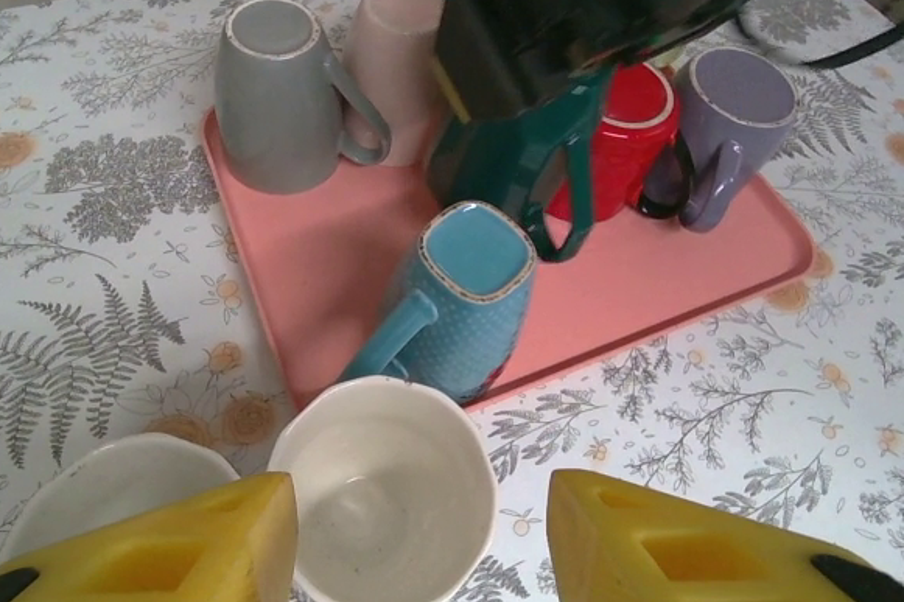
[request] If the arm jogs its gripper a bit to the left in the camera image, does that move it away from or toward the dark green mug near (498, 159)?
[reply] away from
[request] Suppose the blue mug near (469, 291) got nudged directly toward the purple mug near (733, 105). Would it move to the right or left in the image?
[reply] right
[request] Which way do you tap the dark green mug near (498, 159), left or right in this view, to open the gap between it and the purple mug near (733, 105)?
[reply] left
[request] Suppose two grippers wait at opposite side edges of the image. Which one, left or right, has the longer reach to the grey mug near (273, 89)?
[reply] right
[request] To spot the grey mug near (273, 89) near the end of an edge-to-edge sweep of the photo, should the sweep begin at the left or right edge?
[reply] right
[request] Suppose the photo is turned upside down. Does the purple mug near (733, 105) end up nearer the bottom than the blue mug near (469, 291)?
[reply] yes
